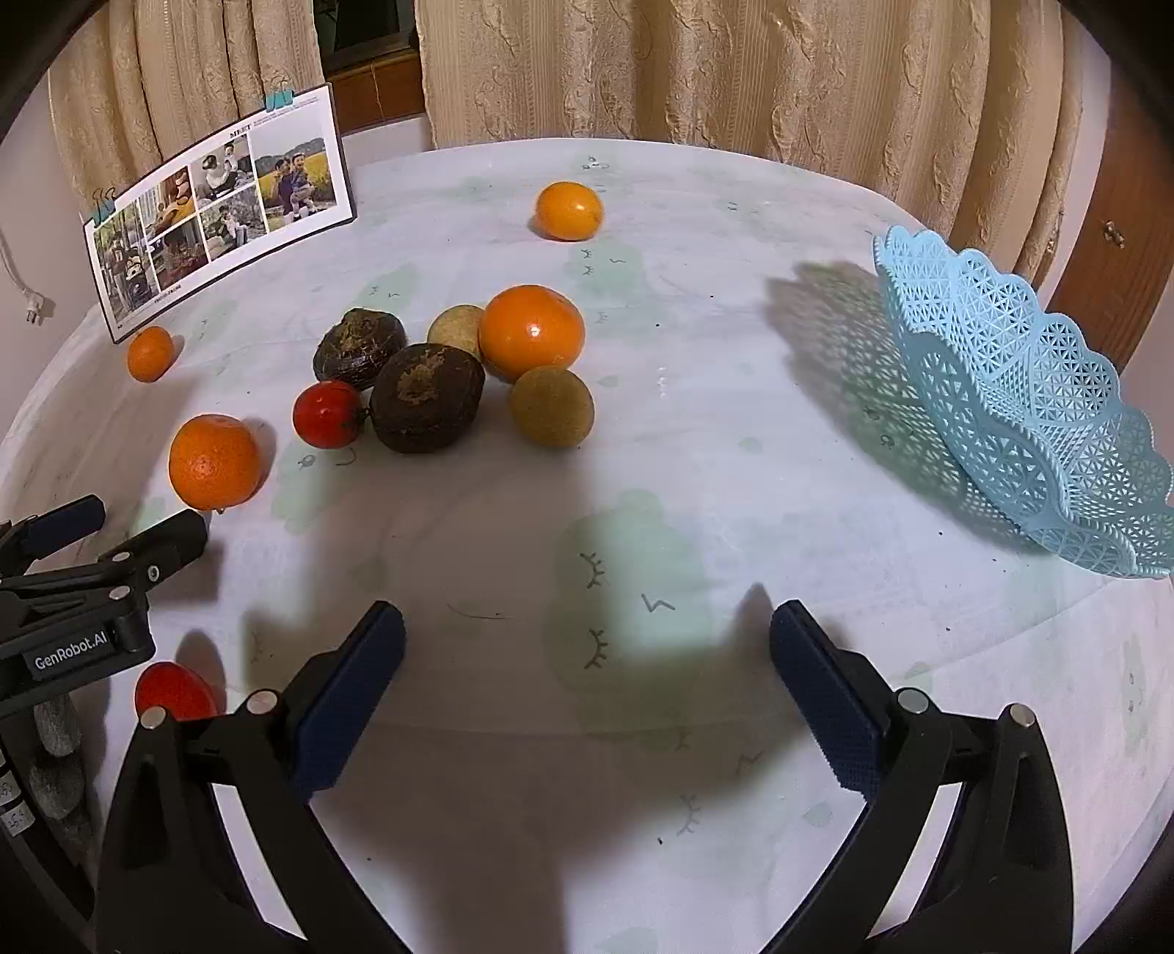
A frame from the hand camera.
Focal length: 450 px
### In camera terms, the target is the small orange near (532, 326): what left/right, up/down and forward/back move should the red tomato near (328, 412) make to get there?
Right 7.1 cm; up 2.7 cm; forward 0.5 cm.

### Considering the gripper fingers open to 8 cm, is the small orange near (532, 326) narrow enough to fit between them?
Yes.

